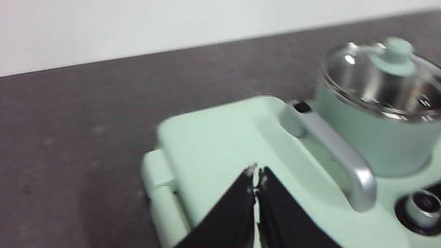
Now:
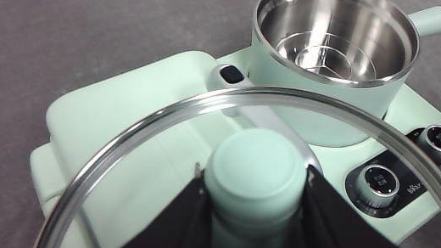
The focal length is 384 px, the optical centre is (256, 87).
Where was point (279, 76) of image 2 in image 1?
[340, 114]
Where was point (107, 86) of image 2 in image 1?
[202, 113]
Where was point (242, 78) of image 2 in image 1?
[310, 110]
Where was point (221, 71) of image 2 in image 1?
[293, 105]
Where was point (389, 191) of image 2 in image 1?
[434, 212]
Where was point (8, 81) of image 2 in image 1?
[117, 115]
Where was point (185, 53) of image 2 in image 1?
[259, 97]
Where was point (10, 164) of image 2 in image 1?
[116, 174]
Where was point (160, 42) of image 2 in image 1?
[235, 97]
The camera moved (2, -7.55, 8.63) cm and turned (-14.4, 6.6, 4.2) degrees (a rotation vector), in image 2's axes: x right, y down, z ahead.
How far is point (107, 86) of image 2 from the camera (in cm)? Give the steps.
In image 1: (202, 113)
Lens distortion: small
With the camera's turn undone = (202, 113) rotated by (14.4, -6.6, -4.2) degrees = (153, 21)
Disparity in y = 21 - 86 = -65 px
Pixels from centre = 21 - 87 = -66 px
Depth = (focal length * move down - pixels from centre * move ahead) / disparity = (384 * (-7.55) - (-66) * 8.63) / (-65) = (-2899.2 - (-569.58)) / (-65) = -2329.62 / (-65) = 35.8 cm
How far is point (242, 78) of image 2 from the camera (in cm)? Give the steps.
In image 1: (310, 110)
Lens distortion: small
With the camera's turn undone = (310, 110) rotated by (14.4, -6.6, -4.2) degrees = (264, 10)
Disparity in y = 10 - 78 = -68 px
Pixels from centre = 10 - 87 = -77 px
Depth = (focal length * move down - pixels from centre * move ahead) / disparity = (384 * (-7.55) - (-77) * 8.63) / (-68) = (-2899.2 - (-664.51)) / (-68) = -2234.69 / (-68) = 32.9 cm
